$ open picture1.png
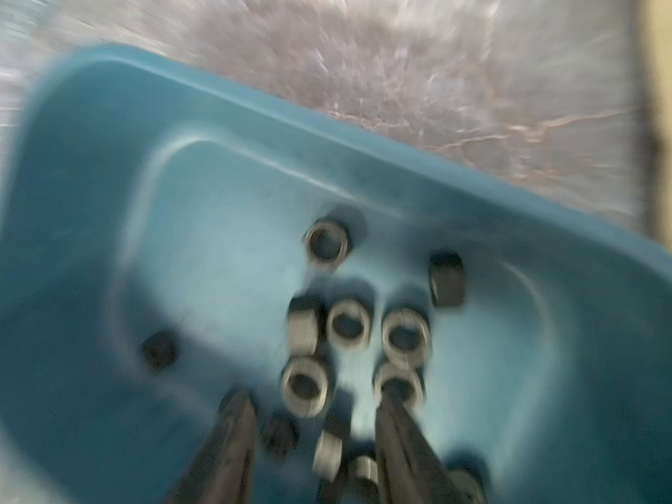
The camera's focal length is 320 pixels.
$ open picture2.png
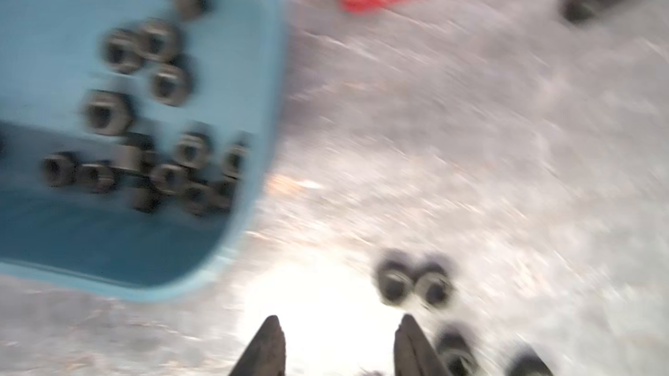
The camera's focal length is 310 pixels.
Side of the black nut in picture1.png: right.
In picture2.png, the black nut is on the left.
